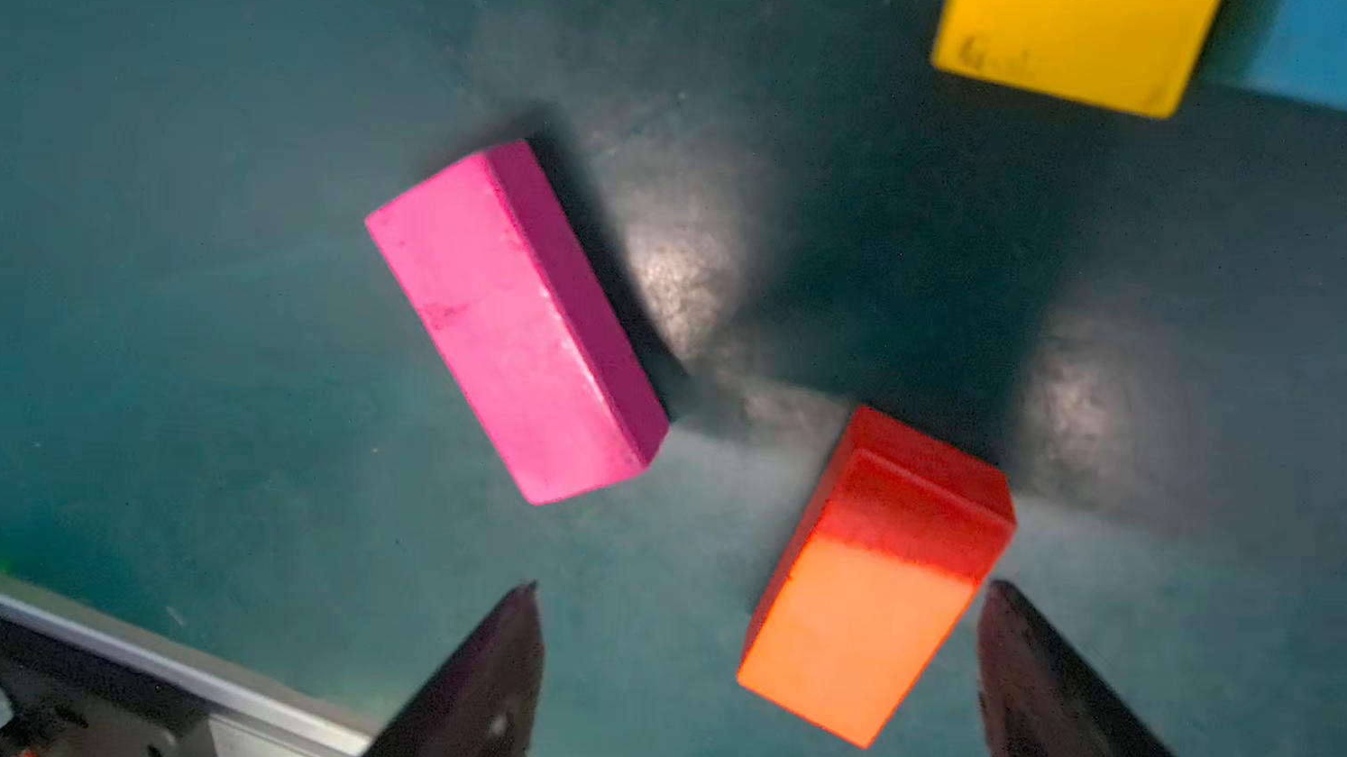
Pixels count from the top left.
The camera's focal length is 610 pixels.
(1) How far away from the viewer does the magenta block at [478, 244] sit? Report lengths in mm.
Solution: 104 millimeters
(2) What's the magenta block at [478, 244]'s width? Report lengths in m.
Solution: 0.03 meters
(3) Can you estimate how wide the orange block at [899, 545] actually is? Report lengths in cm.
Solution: 3 centimeters
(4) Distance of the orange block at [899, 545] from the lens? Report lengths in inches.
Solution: 4 inches
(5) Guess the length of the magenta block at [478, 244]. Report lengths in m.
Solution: 0.06 meters
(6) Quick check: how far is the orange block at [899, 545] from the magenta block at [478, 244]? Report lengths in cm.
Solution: 9 centimeters
